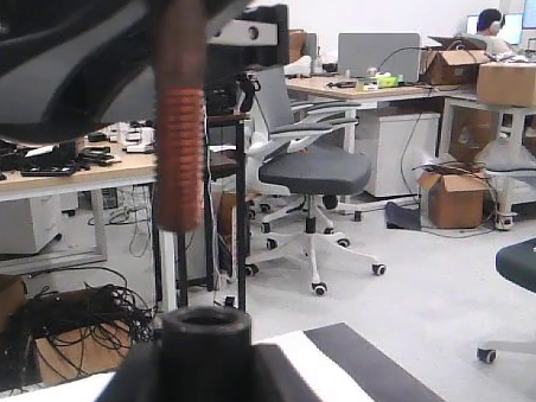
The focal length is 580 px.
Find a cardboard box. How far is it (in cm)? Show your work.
Position in the image: (453, 205)
Edges: (450, 227), (454, 174)
Span in the image = sqrt((454 - 450)**2 + (227 - 174)**2) = 53 px
Actual span ~ 27.6 cm
Distance = focal length * actual span / span in the image = 580 * 27.6 / 53 = 302.0 cm
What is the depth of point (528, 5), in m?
4.650
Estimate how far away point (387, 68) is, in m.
3.434
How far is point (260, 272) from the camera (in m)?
2.670
